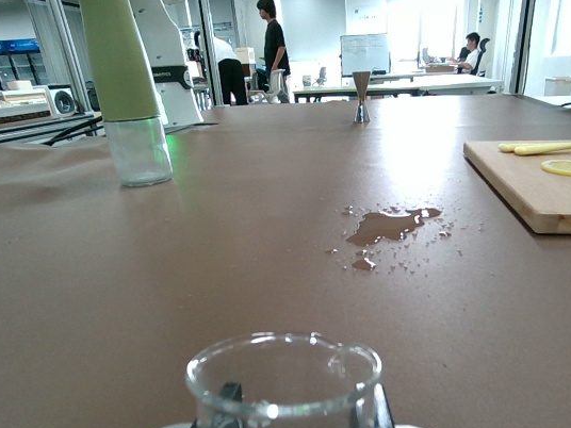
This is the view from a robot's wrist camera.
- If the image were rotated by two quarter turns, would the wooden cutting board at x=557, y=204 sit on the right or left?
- left
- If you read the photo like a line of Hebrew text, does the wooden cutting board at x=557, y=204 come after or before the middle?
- before
